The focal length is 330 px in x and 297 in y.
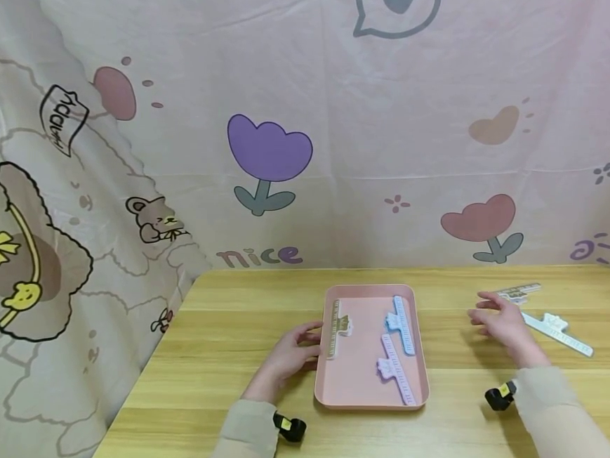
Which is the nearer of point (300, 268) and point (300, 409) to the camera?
point (300, 409)

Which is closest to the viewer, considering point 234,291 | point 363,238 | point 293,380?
point 293,380

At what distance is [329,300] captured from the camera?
2.264ft

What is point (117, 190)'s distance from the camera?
2.078 feet

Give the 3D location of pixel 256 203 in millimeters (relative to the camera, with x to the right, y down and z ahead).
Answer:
(-94, -56, 671)

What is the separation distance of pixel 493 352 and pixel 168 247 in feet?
2.307

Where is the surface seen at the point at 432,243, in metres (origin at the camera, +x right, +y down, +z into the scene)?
(0.281, 0.035, 0.688)

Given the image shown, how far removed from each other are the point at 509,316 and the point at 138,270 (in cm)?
66.0

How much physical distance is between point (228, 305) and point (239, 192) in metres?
0.289

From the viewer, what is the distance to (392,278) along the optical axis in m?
0.725

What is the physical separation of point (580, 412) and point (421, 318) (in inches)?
11.98

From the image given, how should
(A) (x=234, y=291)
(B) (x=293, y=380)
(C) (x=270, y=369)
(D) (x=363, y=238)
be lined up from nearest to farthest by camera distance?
(C) (x=270, y=369) < (B) (x=293, y=380) < (D) (x=363, y=238) < (A) (x=234, y=291)

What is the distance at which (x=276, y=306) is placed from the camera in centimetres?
73.0

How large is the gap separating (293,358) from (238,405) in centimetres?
10.4

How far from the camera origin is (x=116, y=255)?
0.605 m

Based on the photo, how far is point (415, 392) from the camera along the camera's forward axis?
520 mm

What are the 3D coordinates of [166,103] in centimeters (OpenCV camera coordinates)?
(-20.5, -21.1, 53.0)

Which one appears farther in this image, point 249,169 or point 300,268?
point 300,268

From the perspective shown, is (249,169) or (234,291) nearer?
(249,169)

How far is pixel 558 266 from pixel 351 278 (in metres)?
0.496

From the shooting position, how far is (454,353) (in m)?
0.572

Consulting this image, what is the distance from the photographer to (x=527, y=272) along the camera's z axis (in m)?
0.698

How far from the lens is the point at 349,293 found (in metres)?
0.710
